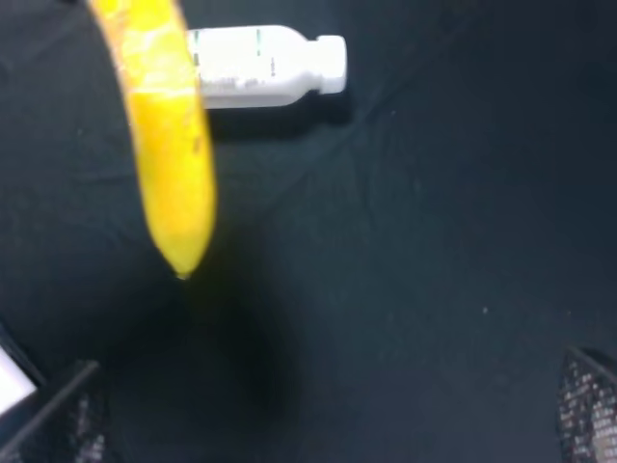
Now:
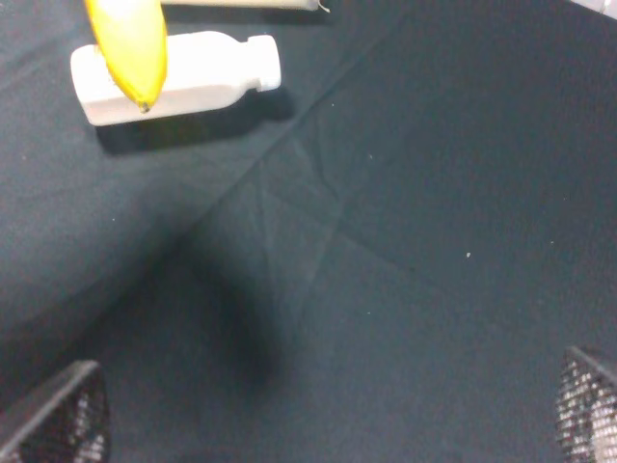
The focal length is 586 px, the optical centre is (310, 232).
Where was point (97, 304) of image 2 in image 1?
[139, 312]
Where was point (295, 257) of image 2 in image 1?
[324, 291]
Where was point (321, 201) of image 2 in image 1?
[360, 232]
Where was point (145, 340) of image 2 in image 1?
[179, 354]
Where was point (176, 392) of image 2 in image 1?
[202, 408]
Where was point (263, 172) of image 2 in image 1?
[308, 188]
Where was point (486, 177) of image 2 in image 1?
[529, 231]
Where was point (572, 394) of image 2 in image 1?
on the gripper
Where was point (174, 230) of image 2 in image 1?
[214, 243]
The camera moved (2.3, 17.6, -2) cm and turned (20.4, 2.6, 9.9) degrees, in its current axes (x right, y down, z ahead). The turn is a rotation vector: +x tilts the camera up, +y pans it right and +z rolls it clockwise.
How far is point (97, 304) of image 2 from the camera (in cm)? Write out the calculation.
Same point in image 1: (139, 312)
Lens distortion: small
Without the rotation = (139, 312) rotated by (-20.4, -2.6, -9.9) degrees = (123, 585)
Parallax in y = 585 - 304 = 281 px
Pixels from centre = 585 - 232 = 353 px
Depth = (focal length * move down - pixels from centre * move ahead) / parallax = (586 * 17.6 - 353 * (-2)) / 281 = (10313.6 - (-706)) / 281 = 11019.6 / 281 = 39.2 cm
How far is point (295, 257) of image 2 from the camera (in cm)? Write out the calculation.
Same point in image 1: (324, 291)
Lens distortion: small
Without the rotation = (324, 291) rotated by (-20.4, -2.6, -9.9) degrees = (328, 517)
Parallax in y = 517 - 257 = 260 px
Pixels from centre = 517 - 232 = 285 px
Depth = (focal length * move down - pixels from centre * move ahead) / parallax = (586 * 17.6 - 285 * (-2)) / 260 = (10313.6 - (-570)) / 260 = 10883.6 / 260 = 41.9 cm
